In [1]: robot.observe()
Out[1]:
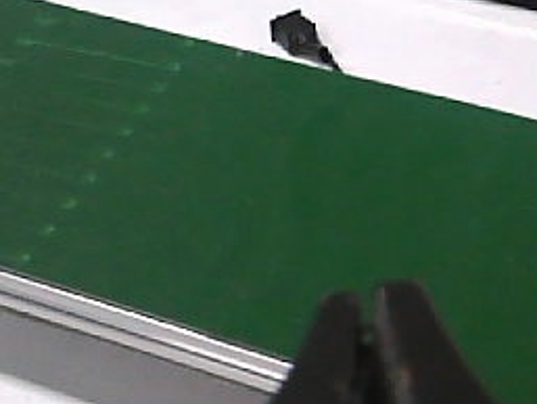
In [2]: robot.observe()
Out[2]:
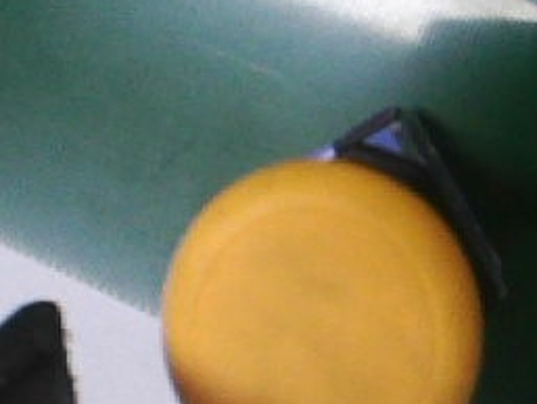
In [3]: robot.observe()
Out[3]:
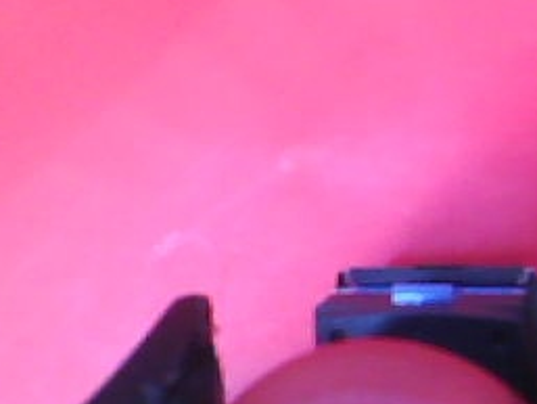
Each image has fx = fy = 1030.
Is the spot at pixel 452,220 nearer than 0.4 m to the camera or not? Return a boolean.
True

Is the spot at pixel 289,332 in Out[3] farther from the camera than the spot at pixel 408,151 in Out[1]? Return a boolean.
False

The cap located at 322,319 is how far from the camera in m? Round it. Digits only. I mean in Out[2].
0.11

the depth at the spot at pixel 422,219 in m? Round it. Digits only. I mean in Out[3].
0.18

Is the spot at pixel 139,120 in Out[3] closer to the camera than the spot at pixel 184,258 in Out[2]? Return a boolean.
False

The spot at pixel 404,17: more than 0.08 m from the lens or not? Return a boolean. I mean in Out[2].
True

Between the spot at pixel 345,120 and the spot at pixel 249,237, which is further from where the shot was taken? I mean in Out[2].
spot at pixel 345,120

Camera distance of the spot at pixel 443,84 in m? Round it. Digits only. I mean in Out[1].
0.55

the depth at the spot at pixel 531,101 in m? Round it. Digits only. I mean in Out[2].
0.18

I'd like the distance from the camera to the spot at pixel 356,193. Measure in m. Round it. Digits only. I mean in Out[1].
0.41

